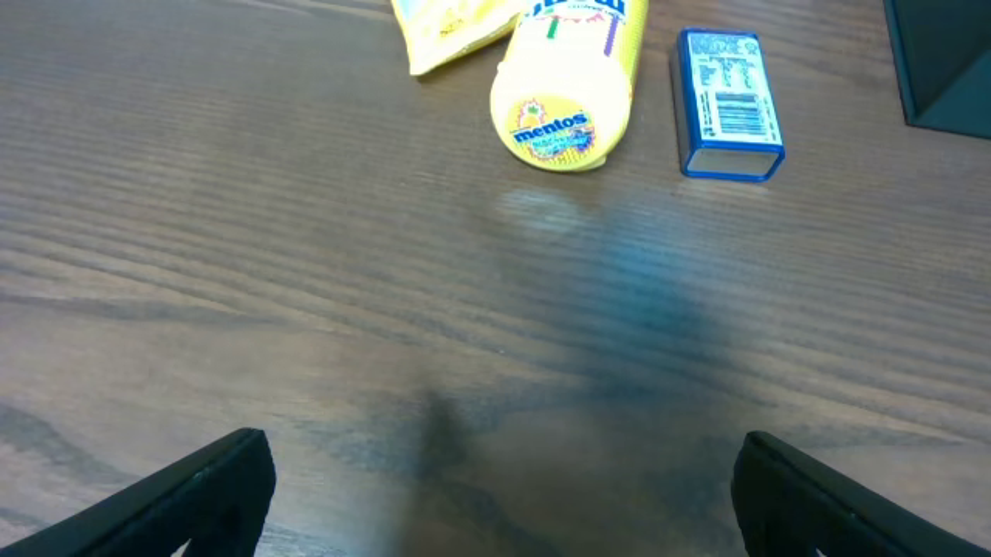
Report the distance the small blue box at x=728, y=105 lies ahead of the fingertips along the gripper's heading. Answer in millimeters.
159 millimeters more.

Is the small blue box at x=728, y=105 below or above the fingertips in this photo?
The small blue box at x=728, y=105 appears above the fingertips in the photo.

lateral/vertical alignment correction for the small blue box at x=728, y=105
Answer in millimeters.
Move the gripper 101 millimeters right and 44 millimeters up.

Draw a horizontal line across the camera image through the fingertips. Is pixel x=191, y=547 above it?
No.

